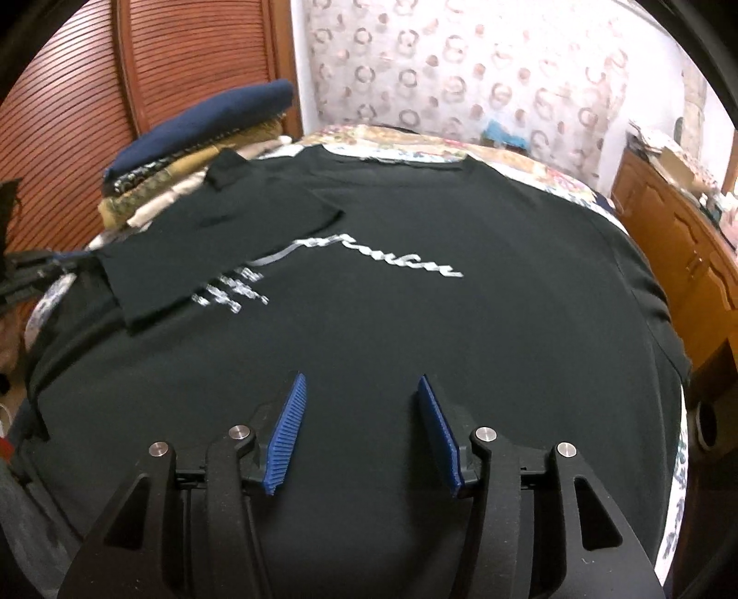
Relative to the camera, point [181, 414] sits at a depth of 10.9 centimetres.
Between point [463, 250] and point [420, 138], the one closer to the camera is point [463, 250].
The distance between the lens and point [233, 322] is 14.8 centimetres.
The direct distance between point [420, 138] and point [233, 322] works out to 136.8 centimetres.
